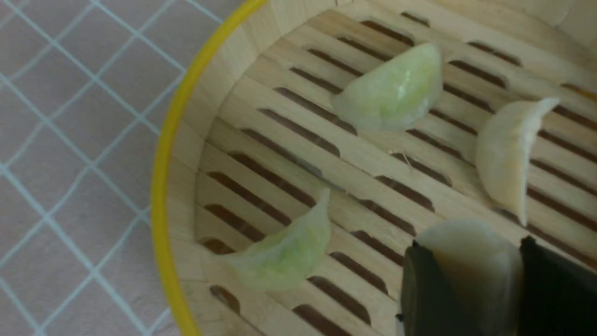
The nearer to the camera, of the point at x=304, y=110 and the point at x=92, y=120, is the point at x=304, y=110.
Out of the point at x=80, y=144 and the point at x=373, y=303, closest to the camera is the point at x=373, y=303.
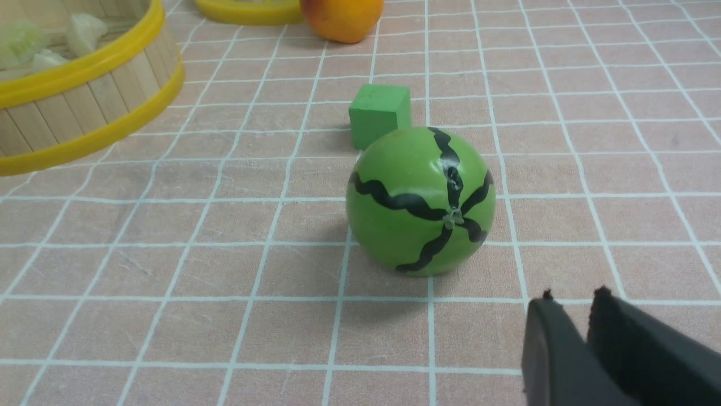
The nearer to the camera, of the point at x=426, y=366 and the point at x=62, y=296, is the point at x=426, y=366.
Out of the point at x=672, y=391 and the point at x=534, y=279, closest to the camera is the point at x=672, y=391.
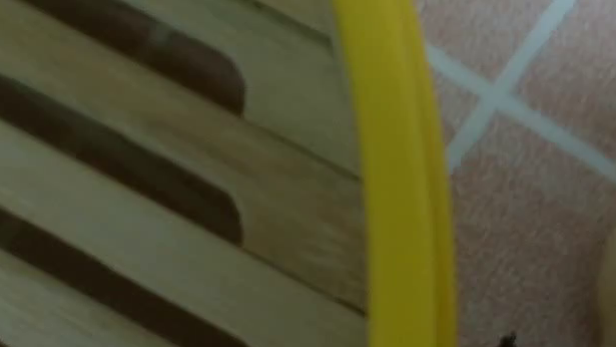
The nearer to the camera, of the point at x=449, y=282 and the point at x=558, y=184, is the point at x=449, y=282.
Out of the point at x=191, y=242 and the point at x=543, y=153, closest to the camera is the point at x=191, y=242.
